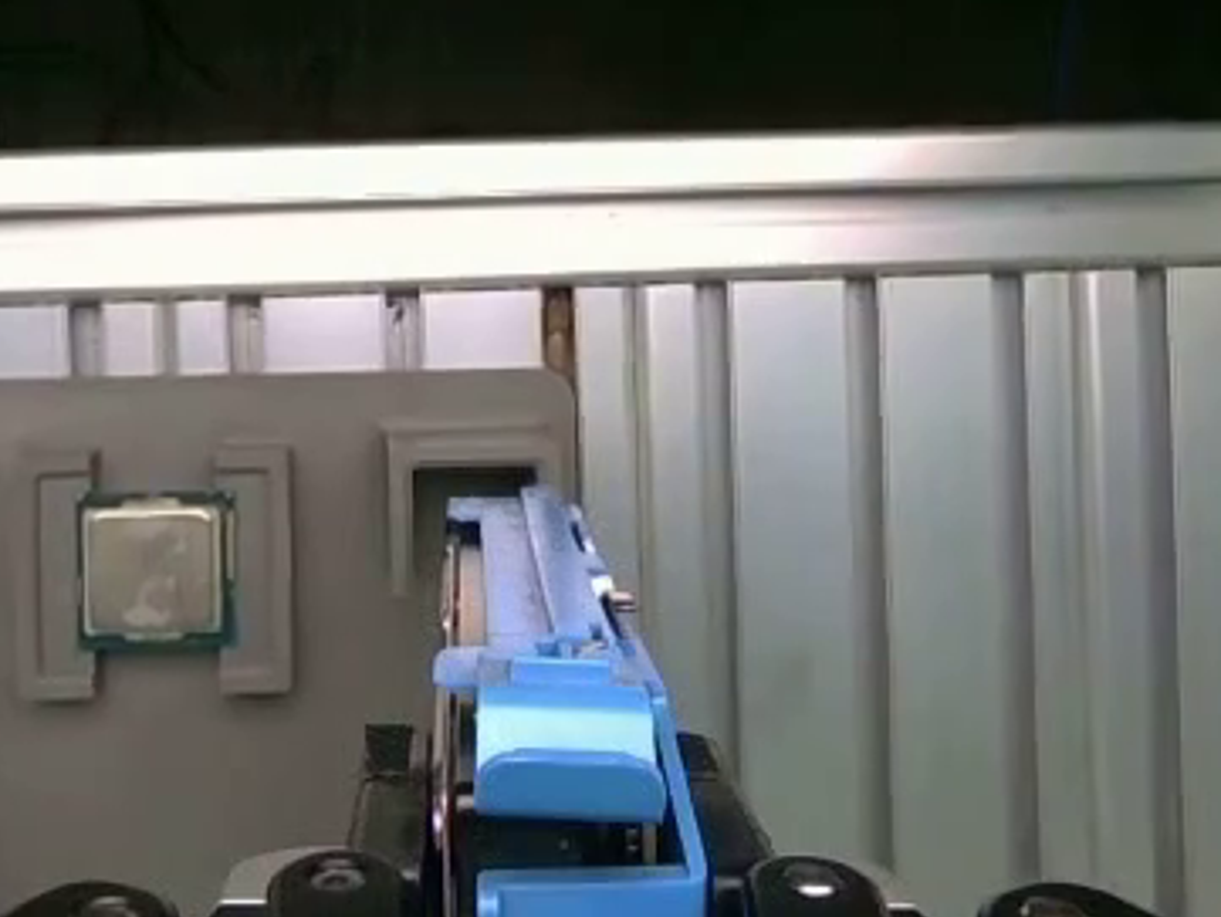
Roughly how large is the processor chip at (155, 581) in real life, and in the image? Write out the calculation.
Real size: about 3.6 cm
Edge pixels: (155, 495), (155, 644)
Size in the image = 644 - 495 = 149 px
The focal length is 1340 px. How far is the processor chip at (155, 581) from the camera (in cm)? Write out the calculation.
Distance from the camera = focal length * real size / size in the image = 1340 * 3.6 / 149 = 32.4 cm
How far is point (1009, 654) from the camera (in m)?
0.353
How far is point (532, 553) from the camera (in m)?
0.208
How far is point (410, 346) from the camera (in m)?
0.343
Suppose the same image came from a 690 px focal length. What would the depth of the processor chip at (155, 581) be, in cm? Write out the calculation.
Distance from the camera = focal length * real size / size in the image = 690 * 3.6 / 149 = 16.7 cm
